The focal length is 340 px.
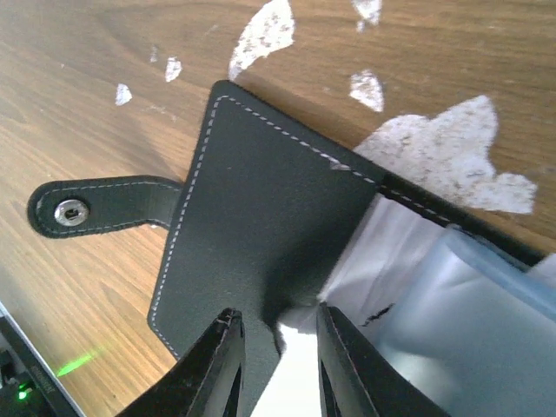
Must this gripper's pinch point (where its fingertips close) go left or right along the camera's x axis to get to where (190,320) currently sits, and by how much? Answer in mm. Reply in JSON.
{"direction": "left", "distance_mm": 34}

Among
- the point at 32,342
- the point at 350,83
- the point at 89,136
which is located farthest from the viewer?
the point at 32,342

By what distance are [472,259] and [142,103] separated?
0.124 m

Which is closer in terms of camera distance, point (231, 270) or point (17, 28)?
point (231, 270)

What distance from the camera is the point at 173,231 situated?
0.406 ft

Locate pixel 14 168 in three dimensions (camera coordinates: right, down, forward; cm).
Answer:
(-18.2, -2.8, 23.1)

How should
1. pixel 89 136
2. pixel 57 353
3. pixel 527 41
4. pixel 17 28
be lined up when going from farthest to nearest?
pixel 57 353, pixel 17 28, pixel 89 136, pixel 527 41

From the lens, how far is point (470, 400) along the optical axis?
0.069 meters

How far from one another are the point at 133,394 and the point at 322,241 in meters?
0.174

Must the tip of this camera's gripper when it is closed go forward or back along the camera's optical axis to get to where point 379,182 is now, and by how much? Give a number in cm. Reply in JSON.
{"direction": "back", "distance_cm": 1.9}

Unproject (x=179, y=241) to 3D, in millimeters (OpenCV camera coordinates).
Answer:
(-36, 12, 123)

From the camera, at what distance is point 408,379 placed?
7.7 centimetres

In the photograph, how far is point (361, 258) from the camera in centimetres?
8.3

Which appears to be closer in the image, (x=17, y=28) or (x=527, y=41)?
(x=527, y=41)

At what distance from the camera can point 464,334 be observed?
0.222 feet

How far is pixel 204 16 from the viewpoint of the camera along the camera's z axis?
10.5cm

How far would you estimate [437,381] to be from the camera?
0.073 m

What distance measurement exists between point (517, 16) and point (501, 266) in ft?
0.153

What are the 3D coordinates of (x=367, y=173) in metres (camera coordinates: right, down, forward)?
(0.020, -0.008, 0.078)

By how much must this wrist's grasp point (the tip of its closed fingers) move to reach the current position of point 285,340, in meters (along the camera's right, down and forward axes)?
(0.001, 0.007, 0.007)

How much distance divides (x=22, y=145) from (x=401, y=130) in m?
0.237

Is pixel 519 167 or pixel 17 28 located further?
pixel 17 28

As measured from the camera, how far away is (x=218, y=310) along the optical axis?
0.388ft

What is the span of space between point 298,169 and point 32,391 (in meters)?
0.321

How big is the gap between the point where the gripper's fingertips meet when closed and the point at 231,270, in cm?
2.5

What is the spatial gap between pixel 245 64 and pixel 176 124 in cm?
3.8

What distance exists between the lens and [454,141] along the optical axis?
7.2cm
